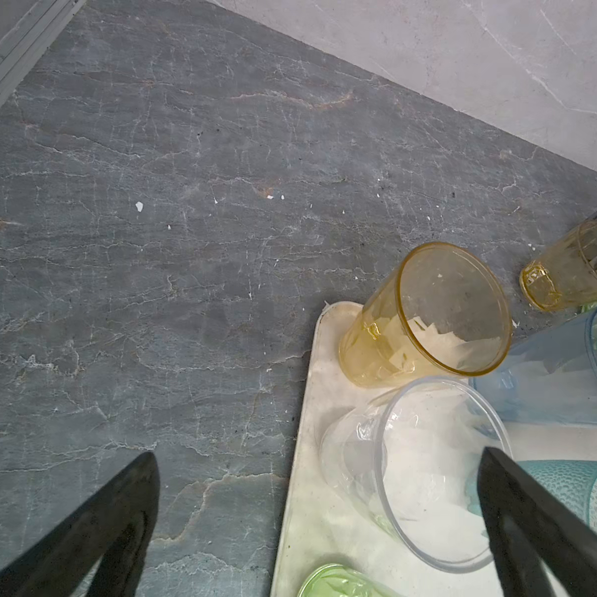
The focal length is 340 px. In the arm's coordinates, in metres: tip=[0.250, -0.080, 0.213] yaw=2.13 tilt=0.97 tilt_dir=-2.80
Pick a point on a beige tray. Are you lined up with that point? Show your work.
Beige tray: at (326, 533)
Going straight down, the gripper lands at: (244, 469)
Error right in the image ≈ 0.068 m
Error up in the image ≈ -0.042 m
Image right, in the arm's axes = (cos(yaw), sin(yaw)) = (cos(2.13), sin(2.13)) = (-0.531, 0.848)
Image up, in the arm's axes = (-sin(yaw), cos(yaw)) = (-0.848, -0.531)
Move = error right · image right + error up · image up = 0.068 · (-0.531, 0.848) + (-0.042) · (-0.848, -0.531) = (0.000, 0.080) m
Goal = tip + move = (0.250, -0.080) + (0.000, 0.080) = (0.250, 0.000) m
Length of the move = √(0.000² + 0.080²) = 0.080 m
Lined up (within 0.02 m)? 0.080 ≥ 0.02, so no
